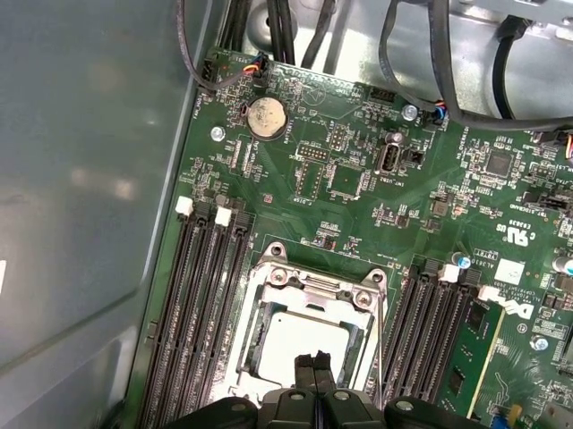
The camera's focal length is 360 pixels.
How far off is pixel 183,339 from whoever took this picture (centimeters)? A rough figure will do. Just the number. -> 20
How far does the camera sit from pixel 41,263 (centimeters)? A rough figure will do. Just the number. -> 11
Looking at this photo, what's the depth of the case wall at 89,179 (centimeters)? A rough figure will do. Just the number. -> 12
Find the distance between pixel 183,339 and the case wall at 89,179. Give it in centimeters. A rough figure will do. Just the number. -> 11
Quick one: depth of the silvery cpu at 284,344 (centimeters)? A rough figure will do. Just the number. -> 19
